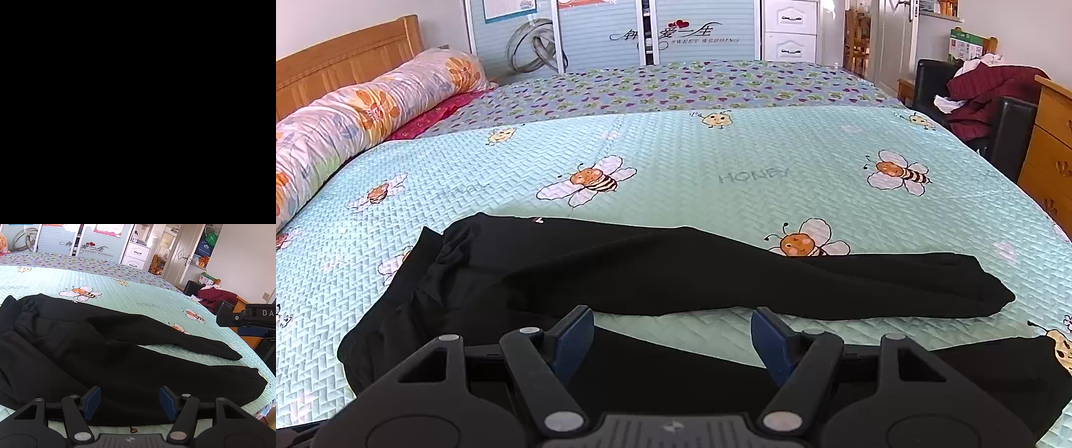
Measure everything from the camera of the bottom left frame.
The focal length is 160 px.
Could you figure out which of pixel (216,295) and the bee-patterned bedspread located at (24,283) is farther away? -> pixel (216,295)
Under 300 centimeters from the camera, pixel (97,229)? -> yes
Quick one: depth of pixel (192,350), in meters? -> 0.454
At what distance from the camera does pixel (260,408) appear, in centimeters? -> 33.7
